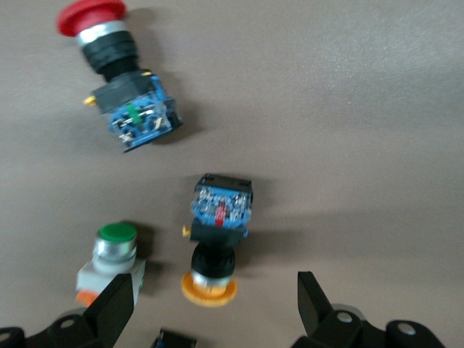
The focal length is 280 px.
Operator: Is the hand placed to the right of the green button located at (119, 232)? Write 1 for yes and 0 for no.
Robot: 1
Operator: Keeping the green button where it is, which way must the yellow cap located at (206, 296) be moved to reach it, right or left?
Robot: left
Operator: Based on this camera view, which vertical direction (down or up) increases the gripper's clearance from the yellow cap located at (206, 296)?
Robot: up
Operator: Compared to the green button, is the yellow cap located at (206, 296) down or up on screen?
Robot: down
